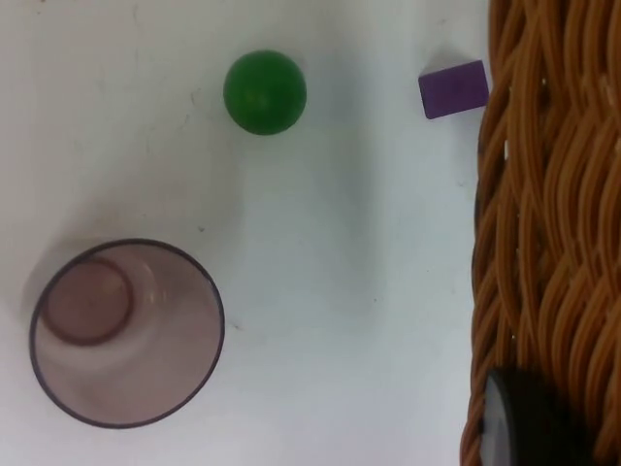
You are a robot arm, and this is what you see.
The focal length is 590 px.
Side to side, the width of the green ball at (264, 92) is about 44 mm.
The camera sees the translucent smoky cup at (127, 333) at a depth of 312 mm.
Along the camera's viewing axis, the green ball at (264, 92) is 312 mm out.
The real-world distance between the green ball at (264, 92) and the translucent smoky cup at (127, 333) is approximately 145 mm.
